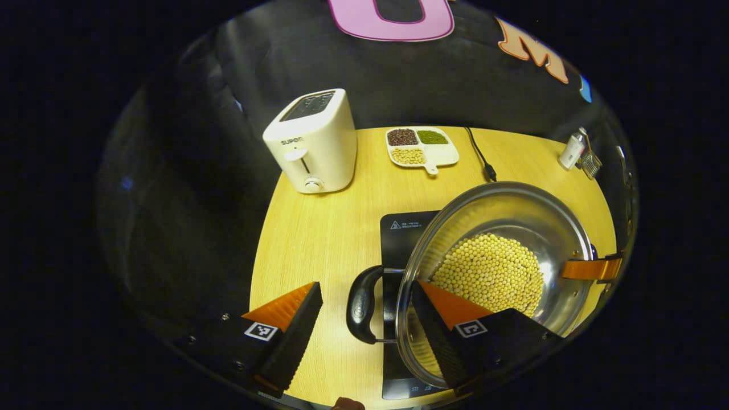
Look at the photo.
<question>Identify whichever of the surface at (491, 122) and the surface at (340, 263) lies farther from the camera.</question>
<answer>the surface at (491, 122)</answer>
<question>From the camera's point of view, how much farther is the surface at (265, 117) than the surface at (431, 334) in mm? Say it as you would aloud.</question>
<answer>three hundred twenty-two millimetres</answer>
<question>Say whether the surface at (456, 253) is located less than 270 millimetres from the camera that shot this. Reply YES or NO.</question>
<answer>YES</answer>
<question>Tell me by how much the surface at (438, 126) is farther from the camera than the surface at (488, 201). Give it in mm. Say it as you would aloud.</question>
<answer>two hundred eighty-three millimetres</answer>
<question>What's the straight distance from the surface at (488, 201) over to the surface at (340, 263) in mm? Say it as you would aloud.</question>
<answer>two hundred twenty-four millimetres</answer>
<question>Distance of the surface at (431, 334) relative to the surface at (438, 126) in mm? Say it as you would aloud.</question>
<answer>five hundred forty-one millimetres</answer>
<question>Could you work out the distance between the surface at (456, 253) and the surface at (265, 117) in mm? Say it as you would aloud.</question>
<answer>five hundred seventy-eight millimetres</answer>
